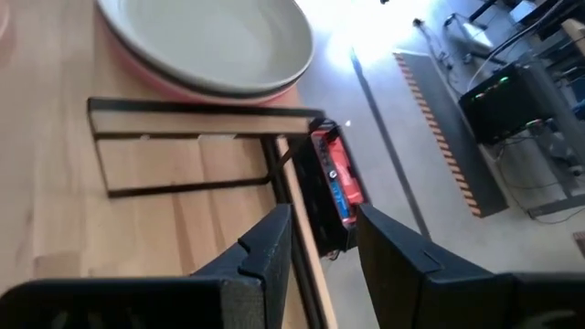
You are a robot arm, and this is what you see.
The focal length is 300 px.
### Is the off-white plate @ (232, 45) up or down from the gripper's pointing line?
It's up.

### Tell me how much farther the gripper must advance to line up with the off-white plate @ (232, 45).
Estimated 21.2 centimetres.

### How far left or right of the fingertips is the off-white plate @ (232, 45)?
That's 7.5 centimetres to the left.

